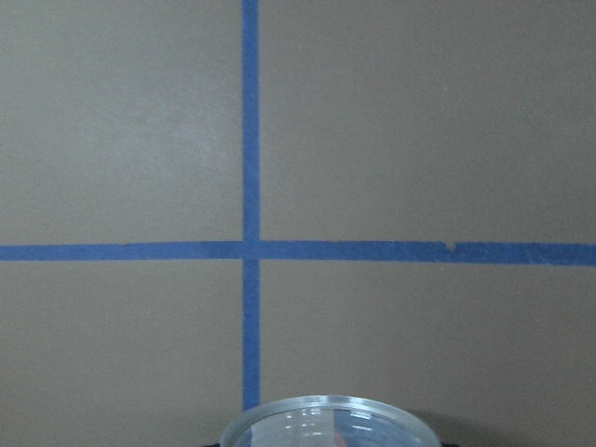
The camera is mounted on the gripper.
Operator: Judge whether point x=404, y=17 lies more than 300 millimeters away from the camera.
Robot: no
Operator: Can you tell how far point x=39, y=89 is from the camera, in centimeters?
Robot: 27.8 centimeters
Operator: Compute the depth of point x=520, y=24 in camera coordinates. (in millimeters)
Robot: 220 millimeters
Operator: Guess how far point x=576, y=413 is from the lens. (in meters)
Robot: 0.209 meters
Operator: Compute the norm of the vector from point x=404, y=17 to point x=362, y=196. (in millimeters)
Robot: 99 millimeters
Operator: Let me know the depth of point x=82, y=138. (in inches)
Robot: 10.6 inches
